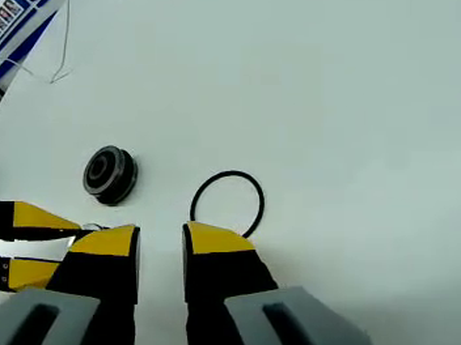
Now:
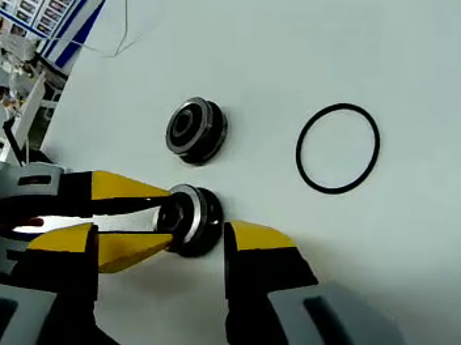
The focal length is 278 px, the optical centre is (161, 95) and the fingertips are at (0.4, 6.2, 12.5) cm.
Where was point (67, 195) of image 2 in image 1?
out of view
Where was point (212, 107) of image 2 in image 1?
[125, 156]
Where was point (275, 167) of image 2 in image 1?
[172, 217]
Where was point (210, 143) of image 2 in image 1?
[120, 188]
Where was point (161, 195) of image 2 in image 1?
[73, 228]
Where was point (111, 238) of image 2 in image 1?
[22, 264]
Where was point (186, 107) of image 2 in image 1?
[102, 154]
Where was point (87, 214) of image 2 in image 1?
[9, 238]
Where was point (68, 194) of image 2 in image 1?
out of view
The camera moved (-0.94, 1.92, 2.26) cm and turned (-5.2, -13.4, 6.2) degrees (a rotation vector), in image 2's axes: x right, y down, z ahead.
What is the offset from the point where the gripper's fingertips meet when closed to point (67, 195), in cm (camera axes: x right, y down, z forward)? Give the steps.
In image 1: out of view, so can't triangulate
Depth by eye ~ 15.3 cm
Right of the camera ~ -5.7 cm
Down from the camera ~ 6.0 cm
From the fingertips = (right, down, depth) - fingertips = (-5.7, 6.0, 15.3) - (0.4, 6.2, 12.5) = (-6.1, -0.2, 2.8) cm
Would the fingertips close on that exact spot? no
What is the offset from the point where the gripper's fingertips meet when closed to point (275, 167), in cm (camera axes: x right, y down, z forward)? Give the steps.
In image 1: (172, 217)
Lens distortion: too large to triangulate
Depth by eye ~ 13.4 cm
Right of the camera ~ 6.0 cm
Down from the camera ~ 3.8 cm
From the fingertips = (right, down, depth) - fingertips = (6.0, 3.8, 13.4) - (0.4, 6.2, 12.5) = (5.6, -2.4, 0.9) cm
Would the fingertips close on that exact spot? no
